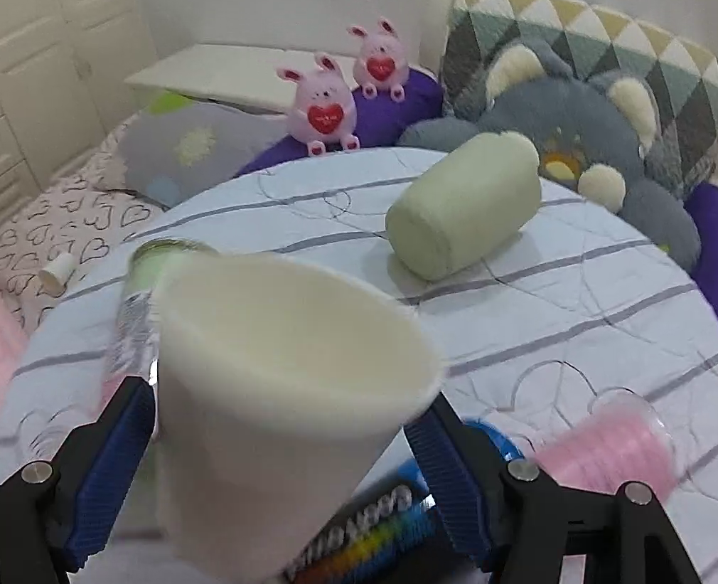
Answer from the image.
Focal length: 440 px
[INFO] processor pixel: not in view
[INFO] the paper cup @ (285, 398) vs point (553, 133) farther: point (553, 133)
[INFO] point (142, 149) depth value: 102.3 centimeters
